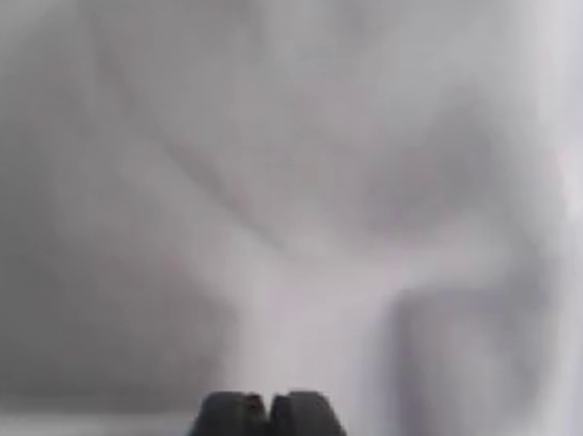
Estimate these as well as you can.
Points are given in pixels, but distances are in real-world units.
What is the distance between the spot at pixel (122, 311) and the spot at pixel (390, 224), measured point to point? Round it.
5 centimetres.

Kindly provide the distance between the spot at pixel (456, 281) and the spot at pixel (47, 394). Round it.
7 centimetres.

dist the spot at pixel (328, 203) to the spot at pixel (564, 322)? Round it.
4 centimetres.

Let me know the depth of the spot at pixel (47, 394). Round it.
18 centimetres.

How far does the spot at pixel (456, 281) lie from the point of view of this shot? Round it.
18 centimetres.

